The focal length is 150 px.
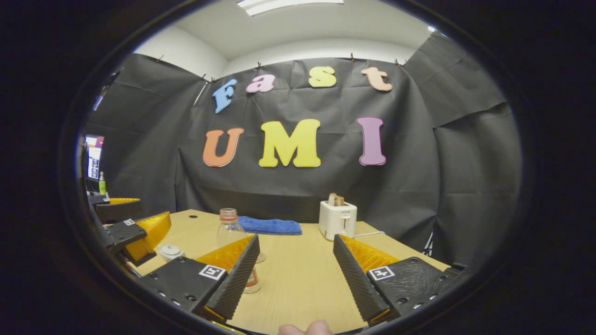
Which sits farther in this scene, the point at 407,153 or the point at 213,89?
the point at 213,89

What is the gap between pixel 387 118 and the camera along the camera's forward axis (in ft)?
2.394

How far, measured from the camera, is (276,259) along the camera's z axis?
39.4 cm

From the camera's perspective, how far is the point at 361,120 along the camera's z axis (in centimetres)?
76.3

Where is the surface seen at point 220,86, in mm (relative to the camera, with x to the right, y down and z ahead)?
(-812, -980, 1132)

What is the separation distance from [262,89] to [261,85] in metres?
0.059

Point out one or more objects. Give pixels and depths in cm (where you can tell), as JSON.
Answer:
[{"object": "bottle", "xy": [229, 230], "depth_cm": 20.6}, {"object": "teapot", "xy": [170, 252]}]

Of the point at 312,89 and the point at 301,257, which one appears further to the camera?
the point at 312,89

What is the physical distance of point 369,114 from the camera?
0.768 m

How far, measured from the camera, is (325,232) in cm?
57.7

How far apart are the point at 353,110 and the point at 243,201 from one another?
917 millimetres

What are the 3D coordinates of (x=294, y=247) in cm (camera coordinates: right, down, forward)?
(-1.8, 32.5, 49.6)

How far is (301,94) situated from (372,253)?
1069 mm

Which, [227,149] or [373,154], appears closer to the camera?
[373,154]

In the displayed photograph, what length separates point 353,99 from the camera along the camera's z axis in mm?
815

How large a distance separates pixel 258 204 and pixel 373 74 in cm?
135.1

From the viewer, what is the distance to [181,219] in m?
0.615

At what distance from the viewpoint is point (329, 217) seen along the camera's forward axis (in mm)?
554
